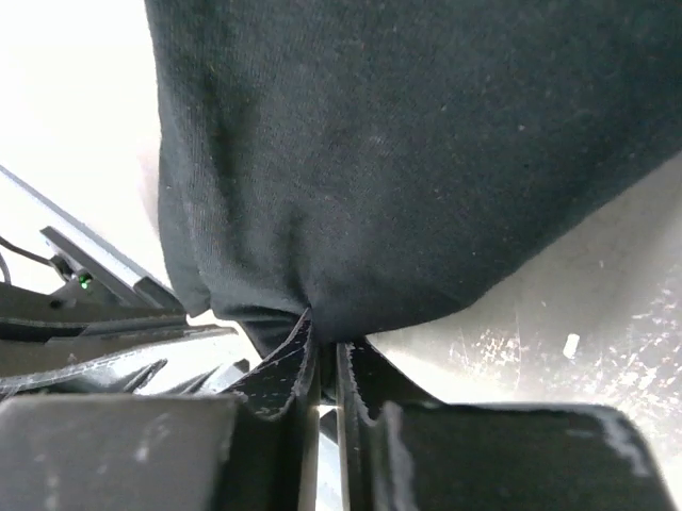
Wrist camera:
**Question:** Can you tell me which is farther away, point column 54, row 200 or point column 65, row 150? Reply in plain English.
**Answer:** Comparing point column 65, row 150 and point column 54, row 200, the more distant object is point column 54, row 200.

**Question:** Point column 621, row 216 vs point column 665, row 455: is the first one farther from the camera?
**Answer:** nope

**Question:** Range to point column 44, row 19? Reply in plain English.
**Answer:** The camera depth at point column 44, row 19 is 6.4 inches.

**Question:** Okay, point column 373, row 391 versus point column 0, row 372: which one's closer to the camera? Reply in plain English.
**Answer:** Of point column 373, row 391 and point column 0, row 372, the shallower in depth is point column 373, row 391.

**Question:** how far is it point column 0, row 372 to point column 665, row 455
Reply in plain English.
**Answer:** Measured in 3D, the distance from point column 0, row 372 to point column 665, row 455 is 8.2 inches.

